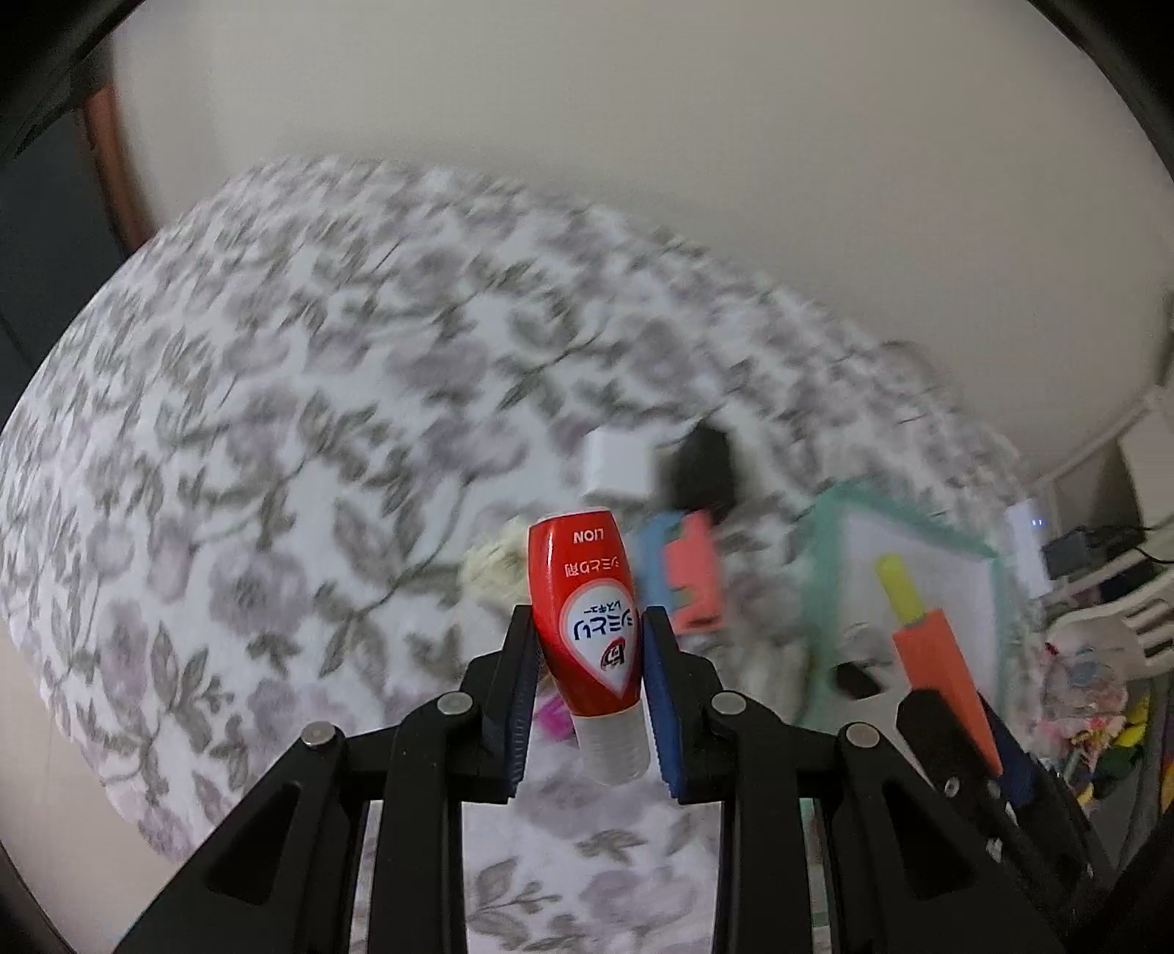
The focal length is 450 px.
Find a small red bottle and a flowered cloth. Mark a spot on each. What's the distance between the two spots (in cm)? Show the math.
Small red bottle: pixel (580, 577), depth ~ 10.4 cm
Flowered cloth: pixel (254, 465), depth ~ 23.1 cm
Gap in the image plane ~ 21.3 cm
Depth gap = 23.1 - 10.4 = 12.7 cm
Distance = sqrt(gap in the image plane**2 + depth gap**2) = sqrt(21.3**2 + 12.7**2) = 24.8 cm
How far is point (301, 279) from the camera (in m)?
0.30
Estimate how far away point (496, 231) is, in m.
0.36
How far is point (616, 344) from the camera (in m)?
0.32
